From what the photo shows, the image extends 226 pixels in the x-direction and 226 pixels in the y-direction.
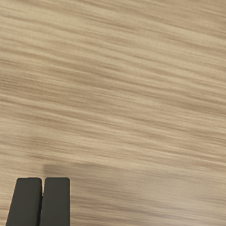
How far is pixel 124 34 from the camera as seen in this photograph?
9.8 cm

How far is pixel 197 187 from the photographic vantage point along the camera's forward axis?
138 mm

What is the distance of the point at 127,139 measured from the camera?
0.390 feet

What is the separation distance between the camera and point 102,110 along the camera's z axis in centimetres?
11.1

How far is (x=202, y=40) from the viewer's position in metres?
0.10

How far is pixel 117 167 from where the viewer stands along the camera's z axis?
12.5 cm

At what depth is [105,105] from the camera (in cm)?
11.0

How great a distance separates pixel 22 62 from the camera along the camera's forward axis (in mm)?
96
